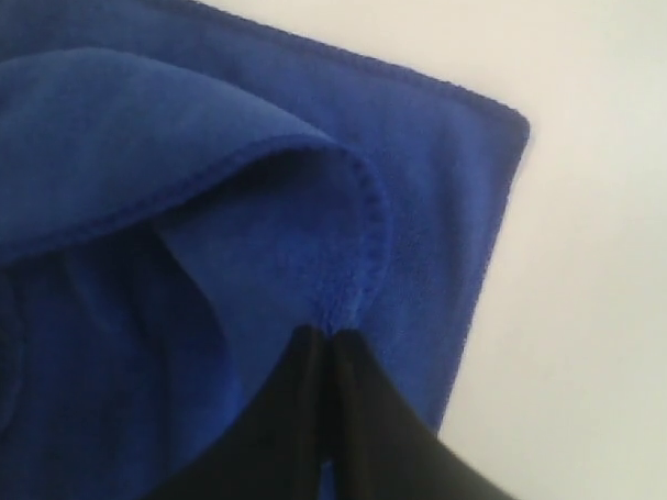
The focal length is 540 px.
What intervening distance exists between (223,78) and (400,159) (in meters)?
0.070

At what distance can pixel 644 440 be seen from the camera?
0.200 meters

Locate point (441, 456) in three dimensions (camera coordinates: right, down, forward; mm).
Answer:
(14, 27, 73)

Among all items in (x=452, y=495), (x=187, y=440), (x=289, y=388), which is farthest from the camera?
(x=187, y=440)

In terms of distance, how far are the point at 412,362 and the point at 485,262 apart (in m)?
0.044

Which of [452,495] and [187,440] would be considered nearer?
[452,495]

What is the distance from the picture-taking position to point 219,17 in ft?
0.633

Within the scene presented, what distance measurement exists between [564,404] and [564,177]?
0.082m

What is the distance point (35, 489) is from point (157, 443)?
41mm

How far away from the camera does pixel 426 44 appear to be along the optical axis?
201 mm

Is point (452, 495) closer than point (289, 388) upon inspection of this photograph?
Yes

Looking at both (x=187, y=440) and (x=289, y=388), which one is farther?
(x=187, y=440)

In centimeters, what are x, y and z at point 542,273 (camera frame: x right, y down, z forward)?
(7.6, 0.8, 20.0)

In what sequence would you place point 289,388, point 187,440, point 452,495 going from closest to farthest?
point 452,495 → point 289,388 → point 187,440

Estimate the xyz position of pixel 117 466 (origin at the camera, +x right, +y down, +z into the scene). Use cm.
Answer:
(-7.2, 7.2, 18.5)

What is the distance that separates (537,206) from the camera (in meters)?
0.201

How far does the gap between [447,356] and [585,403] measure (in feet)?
0.172

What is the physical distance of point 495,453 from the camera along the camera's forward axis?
195 millimetres

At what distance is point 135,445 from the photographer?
18.6cm

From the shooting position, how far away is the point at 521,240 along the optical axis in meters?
0.200

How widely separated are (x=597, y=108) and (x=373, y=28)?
0.294 ft

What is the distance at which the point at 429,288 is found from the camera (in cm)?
19.4

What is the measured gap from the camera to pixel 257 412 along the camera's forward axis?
0.272 ft
